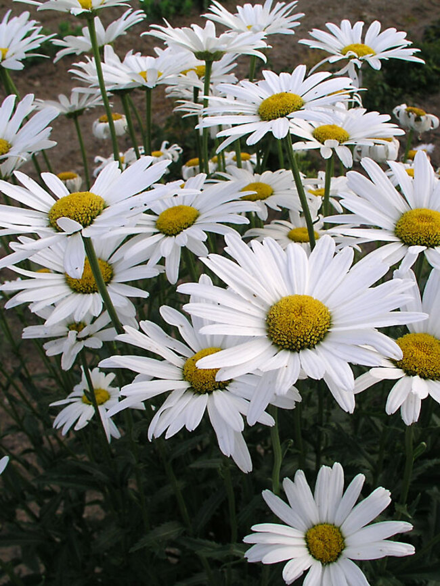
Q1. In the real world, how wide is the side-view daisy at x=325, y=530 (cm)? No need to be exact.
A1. 7 centimetres.

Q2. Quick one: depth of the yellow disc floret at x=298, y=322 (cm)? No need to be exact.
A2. 33 centimetres.

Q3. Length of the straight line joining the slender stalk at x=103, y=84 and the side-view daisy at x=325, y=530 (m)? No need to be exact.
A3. 0.25 metres.

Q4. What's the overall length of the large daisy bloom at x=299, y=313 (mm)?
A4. 91 millimetres.

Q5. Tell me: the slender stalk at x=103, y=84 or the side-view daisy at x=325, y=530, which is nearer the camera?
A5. The side-view daisy.

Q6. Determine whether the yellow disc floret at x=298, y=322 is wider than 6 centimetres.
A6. No.

